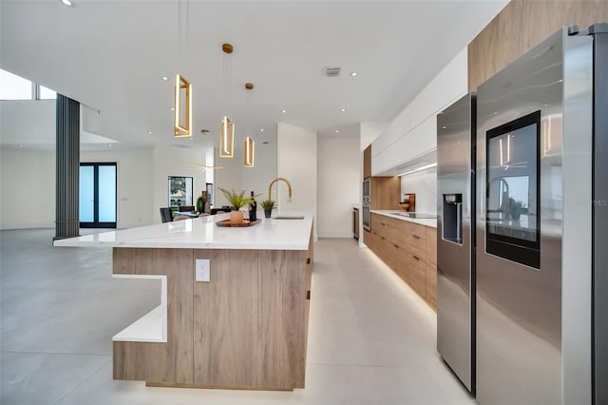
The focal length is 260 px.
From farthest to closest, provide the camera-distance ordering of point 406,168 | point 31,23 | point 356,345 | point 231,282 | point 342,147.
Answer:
point 342,147 → point 406,168 → point 31,23 → point 356,345 → point 231,282

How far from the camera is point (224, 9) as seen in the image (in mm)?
2598

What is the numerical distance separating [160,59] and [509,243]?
4341 millimetres

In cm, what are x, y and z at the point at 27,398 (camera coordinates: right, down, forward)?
(-154, 109, 146)

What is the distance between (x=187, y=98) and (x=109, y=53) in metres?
2.35

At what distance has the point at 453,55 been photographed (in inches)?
135

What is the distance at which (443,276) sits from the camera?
5.80ft

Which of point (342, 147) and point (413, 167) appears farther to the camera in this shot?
point (342, 147)

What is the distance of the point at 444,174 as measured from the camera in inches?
68.7

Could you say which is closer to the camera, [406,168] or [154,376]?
[154,376]

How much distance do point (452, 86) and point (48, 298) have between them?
4.74 meters

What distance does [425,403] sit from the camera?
1439 millimetres

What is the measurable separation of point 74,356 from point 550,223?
2879 millimetres

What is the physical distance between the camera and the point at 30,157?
927 centimetres

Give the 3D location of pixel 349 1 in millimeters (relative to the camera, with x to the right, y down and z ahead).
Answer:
(434, -1932, 2516)

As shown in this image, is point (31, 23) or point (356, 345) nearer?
point (356, 345)

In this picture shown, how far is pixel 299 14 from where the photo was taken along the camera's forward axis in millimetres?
2686

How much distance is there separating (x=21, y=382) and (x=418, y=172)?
492 cm

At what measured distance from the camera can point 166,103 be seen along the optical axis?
5.36 metres

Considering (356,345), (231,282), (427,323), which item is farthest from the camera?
(427,323)

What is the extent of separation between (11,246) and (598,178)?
30.7 feet

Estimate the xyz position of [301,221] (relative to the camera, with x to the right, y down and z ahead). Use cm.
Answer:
(-3, 20, 276)

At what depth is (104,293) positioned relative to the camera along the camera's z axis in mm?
3109
